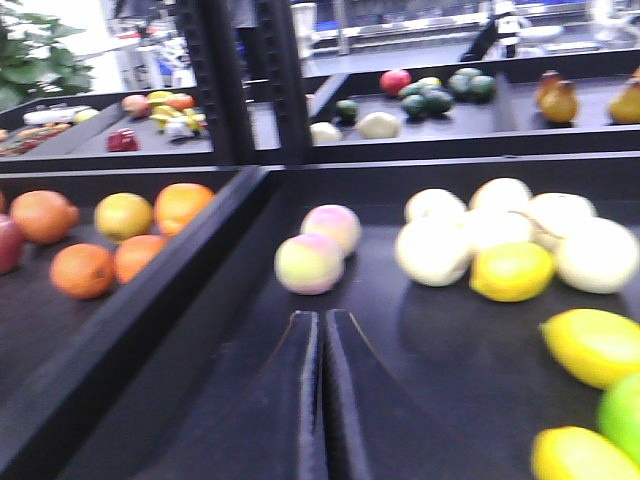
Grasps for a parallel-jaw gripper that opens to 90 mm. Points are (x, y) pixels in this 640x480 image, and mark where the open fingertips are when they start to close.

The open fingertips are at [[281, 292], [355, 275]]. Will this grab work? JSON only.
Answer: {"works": false, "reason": "misses"}

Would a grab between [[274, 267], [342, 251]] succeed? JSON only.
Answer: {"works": true}

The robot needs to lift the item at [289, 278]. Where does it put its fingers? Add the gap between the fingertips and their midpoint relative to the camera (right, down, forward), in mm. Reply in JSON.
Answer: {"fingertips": [[275, 265], [344, 261]], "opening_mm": 87, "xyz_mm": [-10, 48, 617]}

